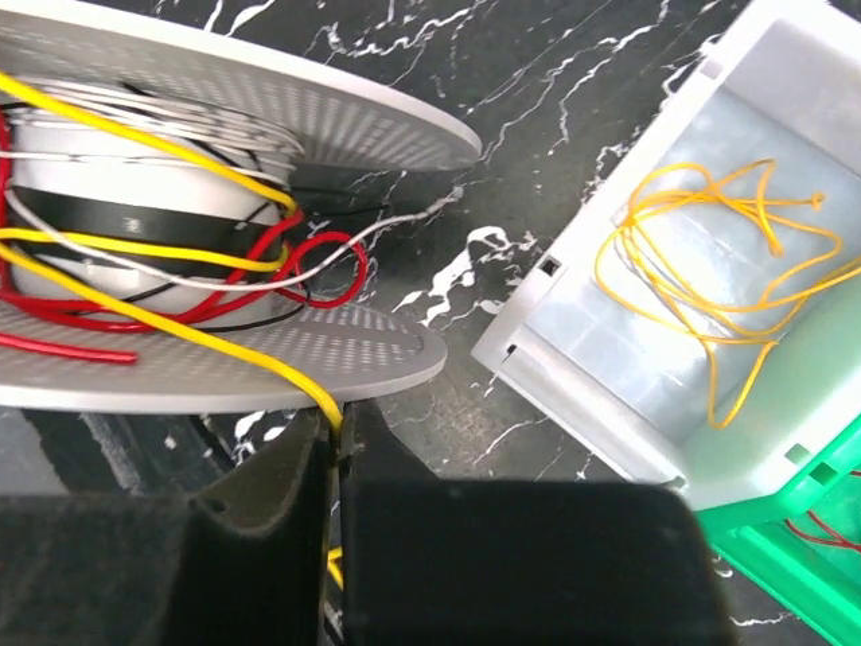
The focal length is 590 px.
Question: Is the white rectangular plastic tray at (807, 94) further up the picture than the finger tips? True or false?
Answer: True.

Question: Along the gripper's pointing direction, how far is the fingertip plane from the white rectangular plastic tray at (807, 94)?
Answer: 132 millimeters.

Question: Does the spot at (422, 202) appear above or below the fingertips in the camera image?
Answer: Above.

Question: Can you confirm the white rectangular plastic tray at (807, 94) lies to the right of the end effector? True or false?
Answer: True.

